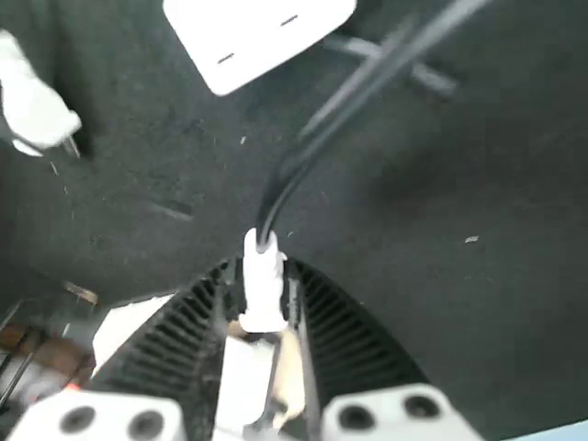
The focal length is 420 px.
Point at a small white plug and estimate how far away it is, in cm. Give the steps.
Position in the image: (262, 266)
Opposite edges: (243, 280), (282, 280)
Span in pixels = 282 - 243 = 39 px
Actual span ~ 1.2 cm
Depth = focal length * actual span / span in pixels = 420 * 1.2 / 39 = 12.9 cm
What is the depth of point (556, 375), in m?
0.230
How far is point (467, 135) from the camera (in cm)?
15.8
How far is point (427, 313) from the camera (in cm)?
21.3
